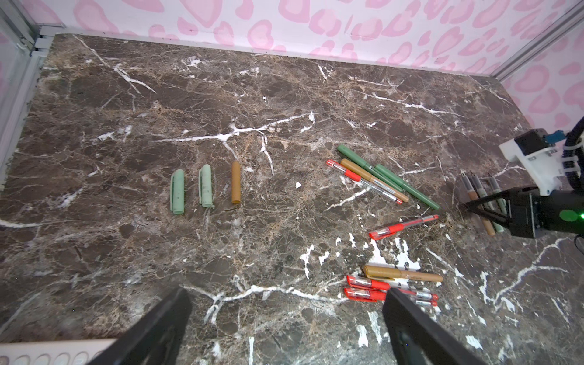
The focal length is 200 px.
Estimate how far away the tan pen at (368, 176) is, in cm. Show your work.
True size ~ 13.9 cm
Endpoints: (341, 160), (408, 201)
Size in the image = sqrt((408 - 341)**2 + (201 - 160)**2) = 79 px
Depth = focal length * true size / size in the image = 200 * 13.9 / 79 = 35.2 cm
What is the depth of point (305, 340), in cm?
25.4
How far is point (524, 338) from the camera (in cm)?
32.5
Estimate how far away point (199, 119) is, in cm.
33.8
